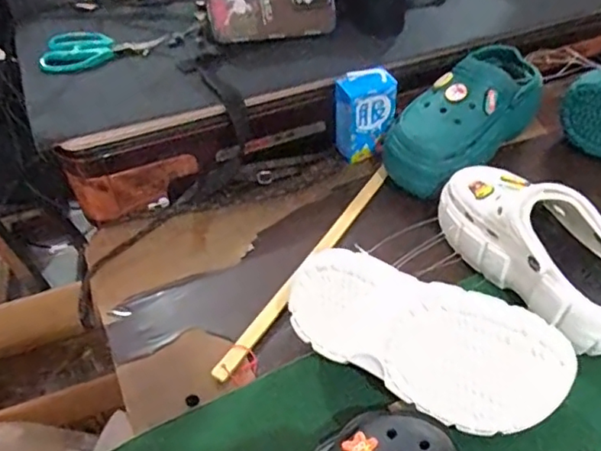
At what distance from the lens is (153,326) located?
589mm

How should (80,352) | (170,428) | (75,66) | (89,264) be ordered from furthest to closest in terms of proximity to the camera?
(80,352) > (75,66) > (89,264) > (170,428)

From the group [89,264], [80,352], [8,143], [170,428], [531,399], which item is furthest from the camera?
[80,352]

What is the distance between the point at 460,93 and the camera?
663mm

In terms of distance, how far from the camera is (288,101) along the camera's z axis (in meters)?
0.710

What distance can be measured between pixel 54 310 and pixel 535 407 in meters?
0.944

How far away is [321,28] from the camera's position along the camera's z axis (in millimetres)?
756

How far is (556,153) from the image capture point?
0.766 meters

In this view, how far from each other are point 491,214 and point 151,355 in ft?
1.176

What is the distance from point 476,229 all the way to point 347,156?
0.223m

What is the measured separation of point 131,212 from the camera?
711 mm

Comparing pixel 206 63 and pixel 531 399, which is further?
pixel 206 63

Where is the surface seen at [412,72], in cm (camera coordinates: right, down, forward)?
(14.7, -19.9, 75.7)

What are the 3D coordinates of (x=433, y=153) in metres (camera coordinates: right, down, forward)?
(0.155, -0.084, 0.674)

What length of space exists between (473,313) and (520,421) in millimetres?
92

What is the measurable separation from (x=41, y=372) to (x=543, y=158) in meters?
1.007

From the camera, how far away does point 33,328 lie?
1.126 meters

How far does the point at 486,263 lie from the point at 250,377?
0.860 feet

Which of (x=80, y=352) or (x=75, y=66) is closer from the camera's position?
(x=75, y=66)

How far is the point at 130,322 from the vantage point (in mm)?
593

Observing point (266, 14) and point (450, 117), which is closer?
point (450, 117)

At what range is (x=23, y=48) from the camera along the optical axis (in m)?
0.764

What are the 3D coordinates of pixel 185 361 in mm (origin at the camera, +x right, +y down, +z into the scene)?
(-109, 130, 553)
